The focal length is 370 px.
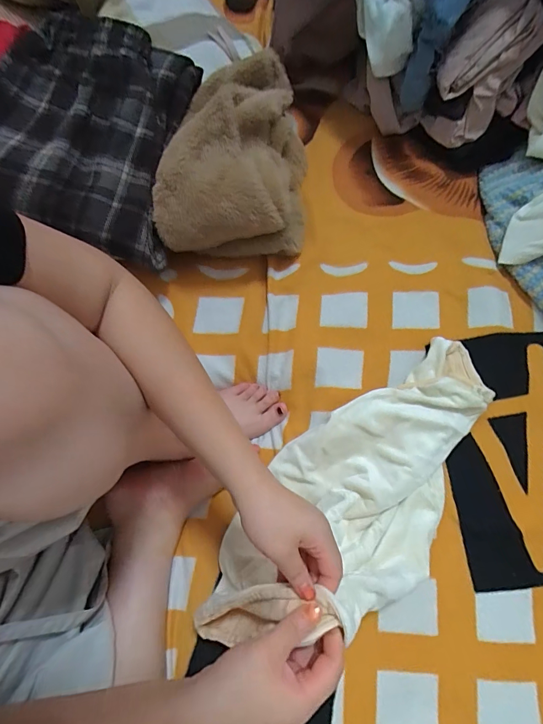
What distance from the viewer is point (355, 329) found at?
53.6 cm

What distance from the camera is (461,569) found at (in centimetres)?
44.6

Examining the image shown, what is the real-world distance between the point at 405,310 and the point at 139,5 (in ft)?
2.38

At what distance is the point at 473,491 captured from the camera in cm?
47.3

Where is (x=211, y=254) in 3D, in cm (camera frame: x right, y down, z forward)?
(-8.8, -15.6, 53.8)

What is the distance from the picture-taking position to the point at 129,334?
30.2cm

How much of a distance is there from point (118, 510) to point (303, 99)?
72.1cm

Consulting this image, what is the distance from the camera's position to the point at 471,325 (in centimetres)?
53.0

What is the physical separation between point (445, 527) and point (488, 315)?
0.29 meters

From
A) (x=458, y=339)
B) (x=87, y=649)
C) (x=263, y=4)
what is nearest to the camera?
(x=87, y=649)

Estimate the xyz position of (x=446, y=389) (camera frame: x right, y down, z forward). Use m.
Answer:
(0.222, 0.035, 0.470)

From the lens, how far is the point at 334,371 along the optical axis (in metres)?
0.52

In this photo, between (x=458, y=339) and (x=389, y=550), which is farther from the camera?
(x=458, y=339)

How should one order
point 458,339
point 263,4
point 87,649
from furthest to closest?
point 263,4
point 458,339
point 87,649

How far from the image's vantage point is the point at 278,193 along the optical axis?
1.521 feet

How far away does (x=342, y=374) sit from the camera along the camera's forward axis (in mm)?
514

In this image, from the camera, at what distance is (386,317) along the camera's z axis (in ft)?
1.77

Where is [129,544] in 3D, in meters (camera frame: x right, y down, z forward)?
(-0.170, 0.218, 0.444)

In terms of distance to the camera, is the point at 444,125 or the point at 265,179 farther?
the point at 444,125

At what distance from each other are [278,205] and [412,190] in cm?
28.0

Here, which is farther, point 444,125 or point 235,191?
point 444,125

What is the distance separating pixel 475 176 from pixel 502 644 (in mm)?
644

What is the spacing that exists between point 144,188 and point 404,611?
61.9 centimetres
